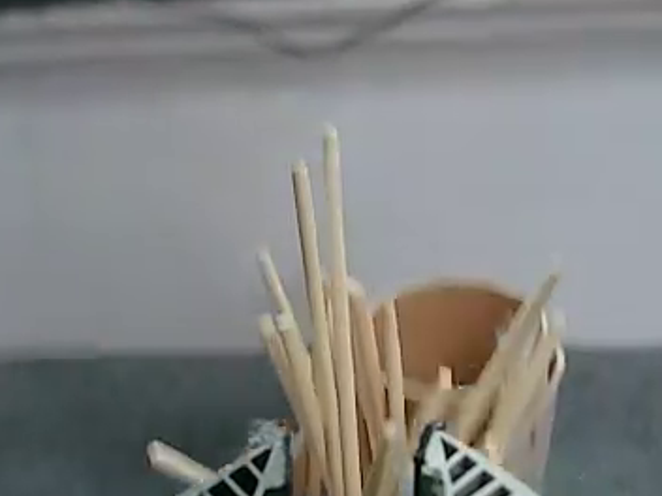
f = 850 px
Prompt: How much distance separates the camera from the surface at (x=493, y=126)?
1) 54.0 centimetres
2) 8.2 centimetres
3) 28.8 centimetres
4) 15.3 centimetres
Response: 1

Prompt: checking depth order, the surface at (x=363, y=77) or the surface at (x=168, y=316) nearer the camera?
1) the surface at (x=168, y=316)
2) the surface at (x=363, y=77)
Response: 2

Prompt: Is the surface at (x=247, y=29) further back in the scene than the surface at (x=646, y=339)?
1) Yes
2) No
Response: 2

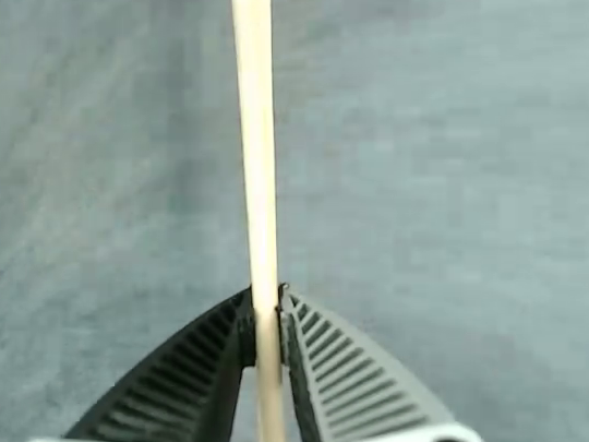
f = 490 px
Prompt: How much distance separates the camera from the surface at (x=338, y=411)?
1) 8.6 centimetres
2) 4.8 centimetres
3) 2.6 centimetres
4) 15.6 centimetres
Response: 1

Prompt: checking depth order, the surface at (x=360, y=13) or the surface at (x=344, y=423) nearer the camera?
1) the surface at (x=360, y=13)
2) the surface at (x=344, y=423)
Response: 2

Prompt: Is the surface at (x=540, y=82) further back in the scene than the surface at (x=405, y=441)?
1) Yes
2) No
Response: 1

